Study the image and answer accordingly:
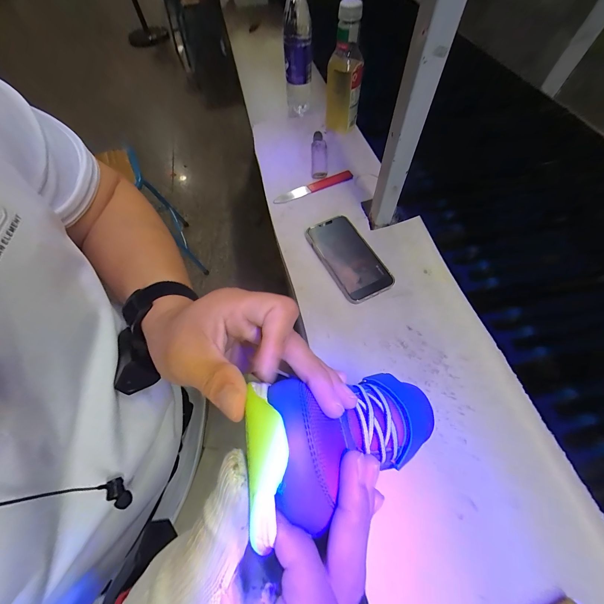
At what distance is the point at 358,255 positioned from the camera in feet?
1.447

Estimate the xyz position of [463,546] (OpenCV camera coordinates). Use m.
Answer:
(0.163, 0.247, 0.272)

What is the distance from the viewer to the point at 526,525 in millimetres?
277

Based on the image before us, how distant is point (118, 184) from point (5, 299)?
196mm

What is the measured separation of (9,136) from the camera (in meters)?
0.196

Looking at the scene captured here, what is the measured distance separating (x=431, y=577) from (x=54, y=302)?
1.358ft

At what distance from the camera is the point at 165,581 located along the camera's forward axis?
128 mm

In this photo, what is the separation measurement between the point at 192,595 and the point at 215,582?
0.011m

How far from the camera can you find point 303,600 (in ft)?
0.360

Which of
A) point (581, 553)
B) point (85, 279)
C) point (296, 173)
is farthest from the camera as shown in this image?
point (296, 173)

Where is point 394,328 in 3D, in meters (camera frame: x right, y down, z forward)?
(0.133, 0.039, 0.387)

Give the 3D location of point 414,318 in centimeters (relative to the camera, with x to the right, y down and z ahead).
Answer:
(16.3, 2.4, 39.3)

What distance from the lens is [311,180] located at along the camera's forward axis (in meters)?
0.546

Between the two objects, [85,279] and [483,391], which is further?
[483,391]

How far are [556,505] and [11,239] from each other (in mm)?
529

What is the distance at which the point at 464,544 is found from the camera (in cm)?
27.3

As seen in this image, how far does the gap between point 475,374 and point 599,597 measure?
0.210 meters

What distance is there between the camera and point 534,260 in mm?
813

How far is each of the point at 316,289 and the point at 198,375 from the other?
285 millimetres

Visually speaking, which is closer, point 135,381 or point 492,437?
point 135,381

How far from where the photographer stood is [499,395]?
339mm

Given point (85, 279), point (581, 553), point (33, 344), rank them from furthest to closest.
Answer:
point (581, 553), point (85, 279), point (33, 344)

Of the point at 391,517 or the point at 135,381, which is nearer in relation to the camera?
the point at 135,381
